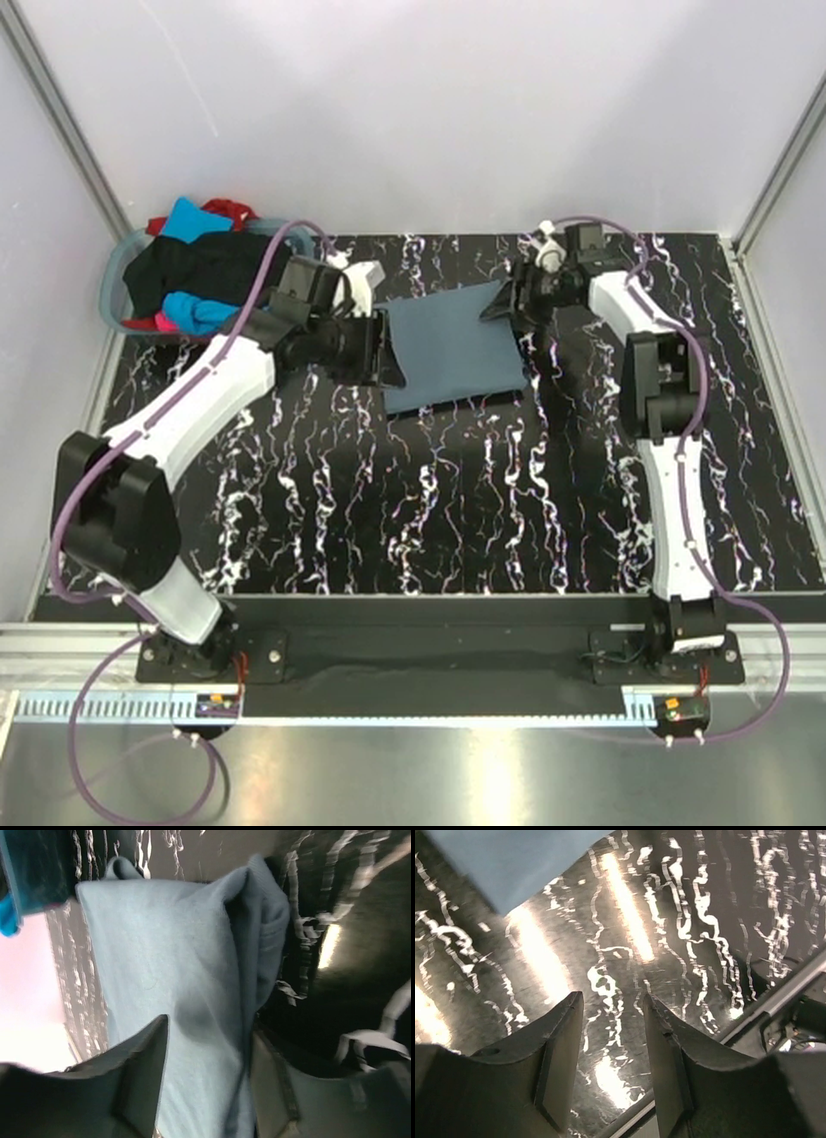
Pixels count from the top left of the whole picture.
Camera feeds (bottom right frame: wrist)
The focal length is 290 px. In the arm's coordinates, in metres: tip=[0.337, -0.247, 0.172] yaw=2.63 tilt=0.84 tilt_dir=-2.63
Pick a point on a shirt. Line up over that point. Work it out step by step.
Shirt: pixel (533, 831)
Spot straight below the gripper: (533, 955)
Error right in the picture: about 0.000 m
Error up in the picture: about 0.112 m
Picture right, in the arm's axes = (cos(yaw), sin(yaw)) = (cos(2.63), sin(2.63)) = (-0.872, 0.490)
Picture up, in the arm's axes = (-sin(yaw), cos(yaw)) = (-0.490, -0.872)
Move = error right * picture right + error up * picture up = 0.000 * (-0.872, 0.490) + 0.112 * (-0.490, -0.872) = (-0.055, -0.098) m
New position = tip + move = (0.337, -0.247) + (-0.055, -0.098) = (0.282, -0.345) m
Length of the move = sqrt((-0.055)^2 + (-0.098)^2) = 0.112 m
Lined up to begin with (within 0.02 m)? 0.112 >= 0.02, so no
